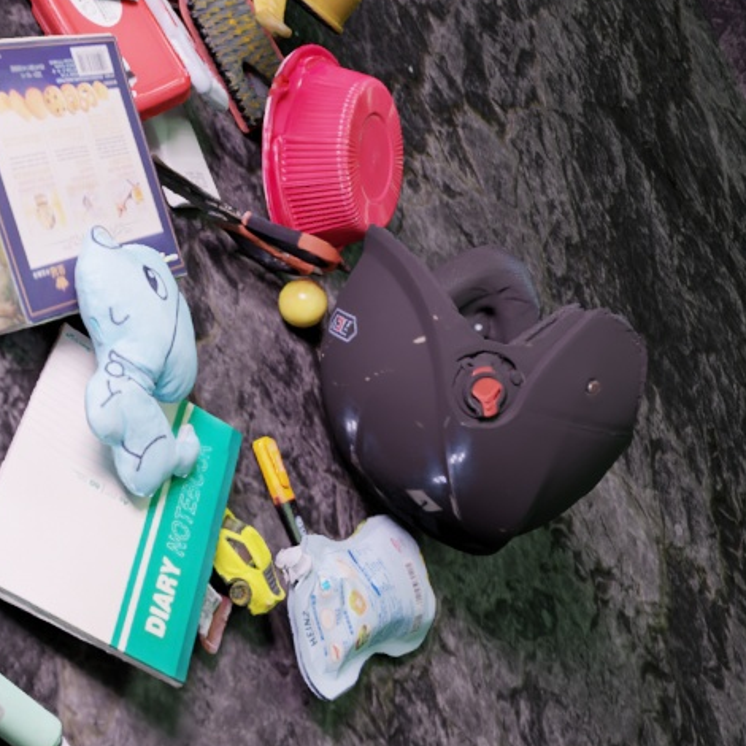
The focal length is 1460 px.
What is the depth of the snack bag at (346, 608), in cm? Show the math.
Edge pixels: (307, 534), (350, 689)
Real size across the line of sight ~ 11.7 cm
Apparent size = sqrt((350 - 307)**2 + (689 - 534)**2) = 161 px
Depth = focal length * real size / apparent size = 1460 * 11.7 / 161 = 106.1 cm
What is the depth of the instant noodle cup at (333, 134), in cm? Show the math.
Edge pixels: (331, 54), (331, 245)
Real size across the line of sight ~ 16.3 cm
Apparent size = 245 - 54 = 191 px
Depth = focal length * real size / apparent size = 1460 * 16.3 / 191 = 124.6 cm
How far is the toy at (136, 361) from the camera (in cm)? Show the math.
Edge pixels: (127, 243), (148, 498)
Real size across the line of sight ~ 16.3 cm
Apparent size = sqrt((148 - 127)**2 + (498 - 243)**2) = 256 px
Depth = focal length * real size / apparent size = 1460 * 16.3 / 256 = 93.0 cm
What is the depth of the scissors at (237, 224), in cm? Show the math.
Edge pixels: (155, 172), (345, 268)
Real size across the line of sight ~ 16.3 cm
Apparent size = sqrt((345 - 155)**2 + (268 - 172)**2) = 213 px
Depth = focal length * real size / apparent size = 1460 * 16.3 / 213 = 111.7 cm
